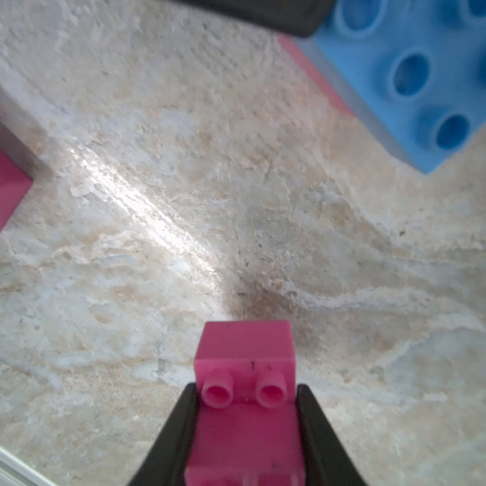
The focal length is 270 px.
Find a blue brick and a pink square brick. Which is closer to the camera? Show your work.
Blue brick: pixel (425, 65), depth ≈ 5.5 cm
Pink square brick: pixel (244, 357), depth ≈ 8.5 cm
Compare the depths: 5.5 < 8.5
Closer: blue brick
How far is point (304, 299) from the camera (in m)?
0.120
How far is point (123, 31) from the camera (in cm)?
9.5
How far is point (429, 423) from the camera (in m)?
0.135
